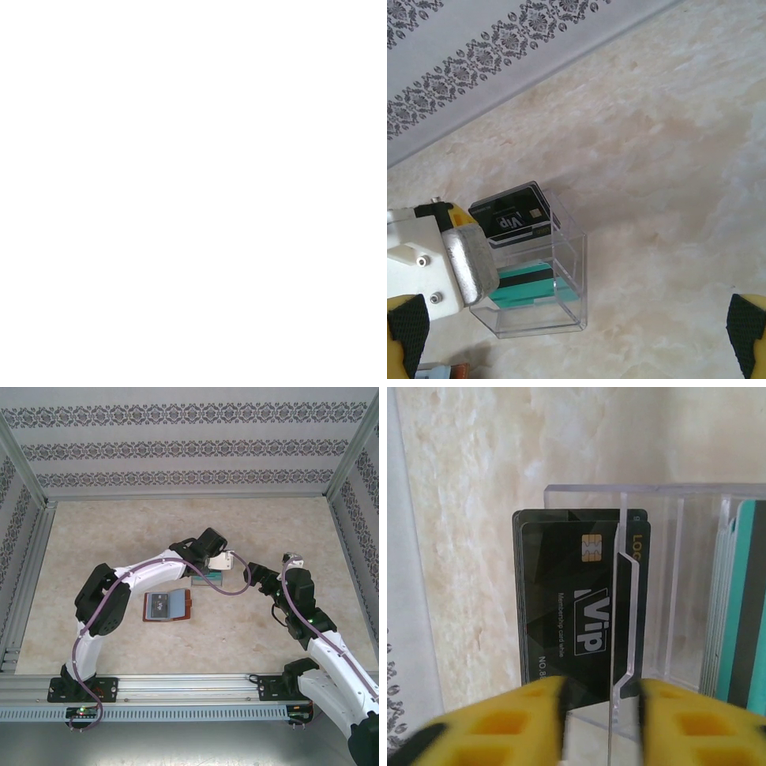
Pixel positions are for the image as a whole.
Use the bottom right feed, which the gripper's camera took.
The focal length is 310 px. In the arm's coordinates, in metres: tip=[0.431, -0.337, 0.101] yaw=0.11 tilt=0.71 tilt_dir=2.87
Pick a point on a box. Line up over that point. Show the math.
Box: at (692, 491)
Where the gripper would land: (705, 621)
Gap right in the image ≈ -0.010 m
Gap up in the image ≈ 0.064 m
Image right, in the arm's axes = (cos(yaw), sin(yaw)) = (cos(0.11), sin(0.11)) = (0.994, 0.110)
Image up, in the arm's axes = (-sin(yaw), cos(yaw)) = (-0.110, 0.994)
Move = gap right * image right + gap up * image up = -0.010 * (0.994, 0.110) + 0.064 * (-0.110, 0.994) = (-0.017, 0.063) m
New position = tip + move = (0.431, -0.337) + (-0.017, 0.063) = (0.414, -0.274) m
Length of the move = sqrt((-0.017)^2 + 0.063^2) = 0.065 m
Lined up before the move (within 0.02 m)? 0.065 >= 0.02, so no
